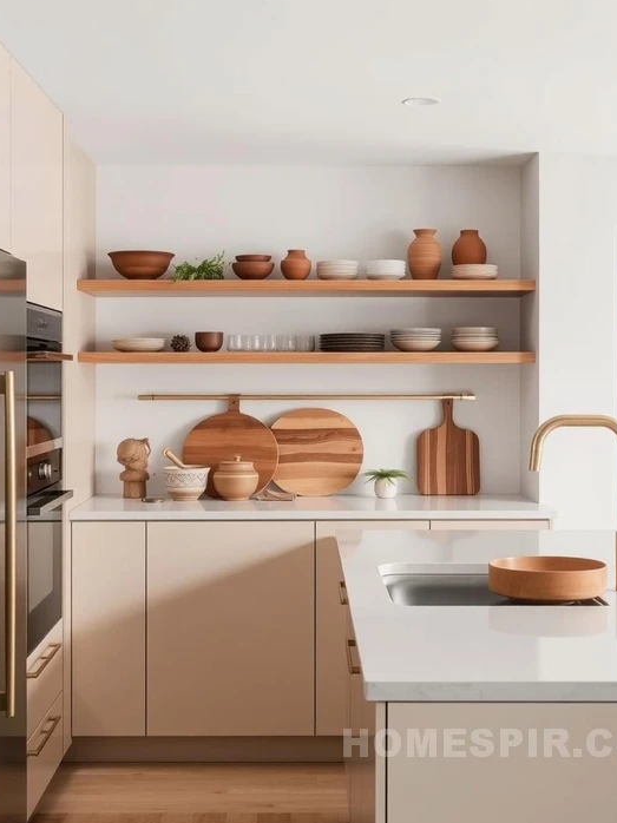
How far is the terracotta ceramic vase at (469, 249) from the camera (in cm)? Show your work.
Edge pixels: (469, 229), (469, 265)
True size ~ 15.6 cm
Size in pixels = 265 - 229 = 36 px
Focal length ~ 1070 px
Distance = focal length * true size / size in pixels = 1070 * 15.6 / 36 = 463.7 cm
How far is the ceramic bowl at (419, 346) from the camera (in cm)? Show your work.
Edge pixels: (391, 342), (439, 345)
True size ~ 20.2 cm
Size in pixels = sqrt((439 - 391)**2 + (345 - 342)**2) = 48 px
Distance = focal length * true size / size in pixels = 1070 * 20.2 / 48 = 450.3 cm
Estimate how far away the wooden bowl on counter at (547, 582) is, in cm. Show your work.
Edge pixels: (488, 579), (607, 579)
True size ~ 26.4 cm
Size in pixels = 607 - 488 = 119 px
Distance = focal length * true size / size in pixels = 1070 * 26.4 / 119 = 237.4 cm
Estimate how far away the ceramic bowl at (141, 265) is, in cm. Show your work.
Edge pixels: (108, 255), (174, 255)
True size ~ 27.6 cm
Size in pixels = 174 - 108 = 66 px
Distance = focal length * true size / size in pixels = 1070 * 27.6 / 66 = 447.5 cm
